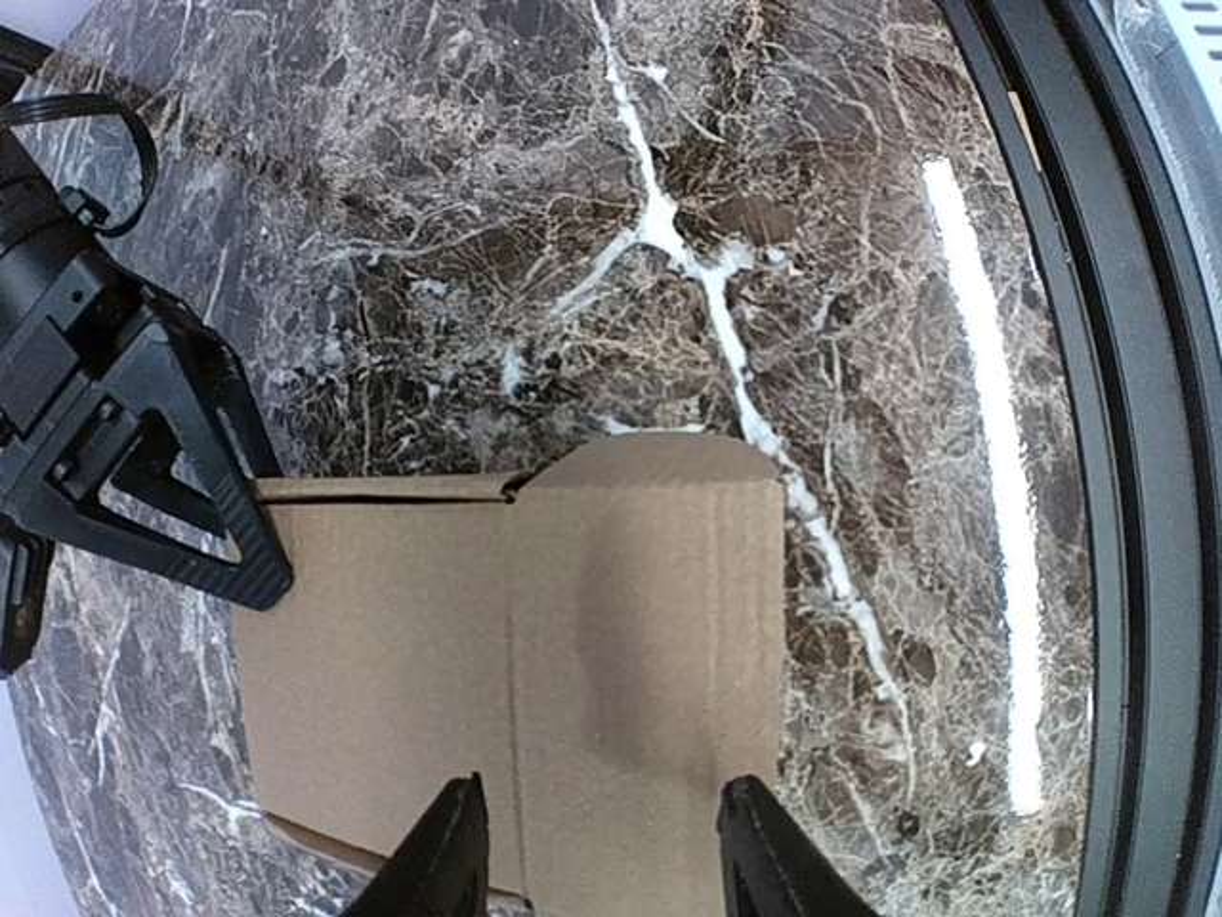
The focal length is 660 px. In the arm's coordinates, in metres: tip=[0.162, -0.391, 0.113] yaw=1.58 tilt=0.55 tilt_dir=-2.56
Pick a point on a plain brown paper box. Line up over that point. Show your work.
Plain brown paper box: at (468, 635)
Where the gripper would land: (643, 761)
Gap right in the picture ≈ -0.048 m
Gap up in the picture ≈ 0.016 m
Picture right, in the arm's axes = (cos(yaw), sin(yaw)) = (cos(1.58), sin(1.58)) = (-0.009, 1.000)
Picture up, in the arm's axes = (-sin(yaw), cos(yaw)) = (-1.000, -0.009)
Move = gap right × picture right + gap up × picture up = -0.048 × (-0.009, 1.000) + 0.016 × (-1.000, -0.009) = (-0.016, -0.048) m
New position = tip + move = (0.162, -0.391) + (-0.016, -0.048) = (0.146, -0.439) m
Distance to move = √((-0.016)² + (-0.048)²) = 0.051 m
Lined up before moving (within 0.02 m)? 0.051 ≥ 0.02, so no
